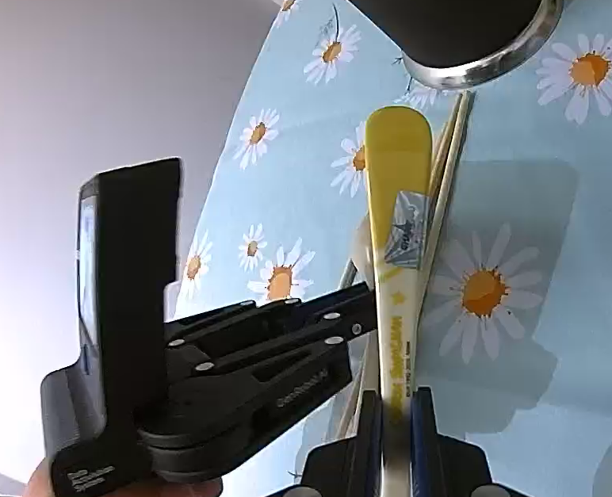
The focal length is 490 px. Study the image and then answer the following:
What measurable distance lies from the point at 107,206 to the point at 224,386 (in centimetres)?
7.3

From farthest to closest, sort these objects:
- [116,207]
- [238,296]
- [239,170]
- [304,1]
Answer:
[304,1]
[239,170]
[238,296]
[116,207]

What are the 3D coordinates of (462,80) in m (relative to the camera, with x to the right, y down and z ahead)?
(0.091, -0.104, 0.273)

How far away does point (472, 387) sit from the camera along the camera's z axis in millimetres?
213

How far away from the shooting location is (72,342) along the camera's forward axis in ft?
4.421

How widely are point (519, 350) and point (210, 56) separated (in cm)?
165.1

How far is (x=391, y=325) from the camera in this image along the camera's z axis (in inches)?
4.56

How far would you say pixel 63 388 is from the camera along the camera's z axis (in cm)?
16.2

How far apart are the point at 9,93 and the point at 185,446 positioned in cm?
143.6

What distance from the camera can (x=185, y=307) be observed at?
1.432 feet

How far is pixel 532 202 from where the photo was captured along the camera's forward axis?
219 millimetres

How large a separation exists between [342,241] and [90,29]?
1424 millimetres

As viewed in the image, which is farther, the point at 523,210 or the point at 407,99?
the point at 407,99

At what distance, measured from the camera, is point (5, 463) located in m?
1.174

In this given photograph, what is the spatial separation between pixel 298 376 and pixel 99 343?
72mm

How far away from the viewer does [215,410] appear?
0.151 meters

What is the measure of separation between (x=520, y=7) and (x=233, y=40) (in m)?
1.615

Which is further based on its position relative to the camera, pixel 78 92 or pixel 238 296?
pixel 78 92

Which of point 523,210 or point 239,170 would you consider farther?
point 239,170

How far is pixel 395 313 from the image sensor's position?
0.116 meters

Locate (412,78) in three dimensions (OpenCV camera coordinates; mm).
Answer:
(69, -117, 312)

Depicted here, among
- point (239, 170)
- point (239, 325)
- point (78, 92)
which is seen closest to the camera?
point (239, 325)

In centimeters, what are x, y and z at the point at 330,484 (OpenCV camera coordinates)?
(0.3, 4.4, 8.3)
